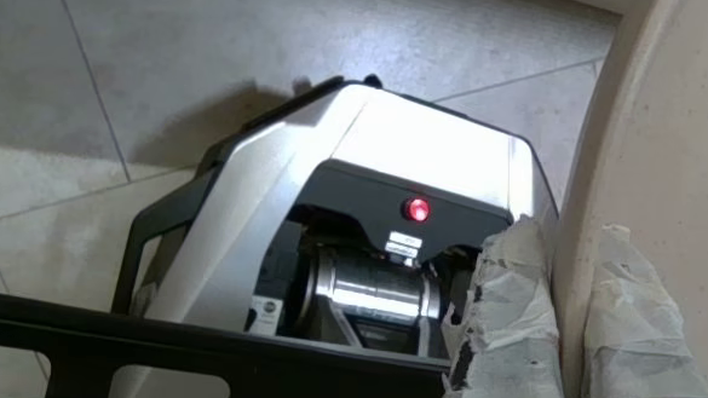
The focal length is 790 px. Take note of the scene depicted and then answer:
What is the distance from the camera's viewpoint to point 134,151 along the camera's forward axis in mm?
1085

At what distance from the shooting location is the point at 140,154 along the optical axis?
1.086 m

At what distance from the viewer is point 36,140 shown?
1058mm

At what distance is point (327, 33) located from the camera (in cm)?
112.0

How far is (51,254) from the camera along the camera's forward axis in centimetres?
107.5

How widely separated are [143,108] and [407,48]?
14.10 inches

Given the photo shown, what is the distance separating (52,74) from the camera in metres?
1.054

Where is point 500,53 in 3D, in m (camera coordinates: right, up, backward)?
(0.220, 0.213, -1.178)

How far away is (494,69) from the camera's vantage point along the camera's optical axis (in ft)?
3.870

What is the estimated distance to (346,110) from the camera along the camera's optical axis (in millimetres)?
895

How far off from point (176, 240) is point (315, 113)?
0.676ft

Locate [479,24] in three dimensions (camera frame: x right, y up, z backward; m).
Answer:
(0.186, 0.250, -1.164)

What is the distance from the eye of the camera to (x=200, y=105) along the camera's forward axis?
1.097 meters

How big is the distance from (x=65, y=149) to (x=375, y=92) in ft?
1.346

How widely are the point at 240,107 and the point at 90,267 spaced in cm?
28.4

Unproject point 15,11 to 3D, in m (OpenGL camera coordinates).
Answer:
(-0.385, 0.213, -1.037)
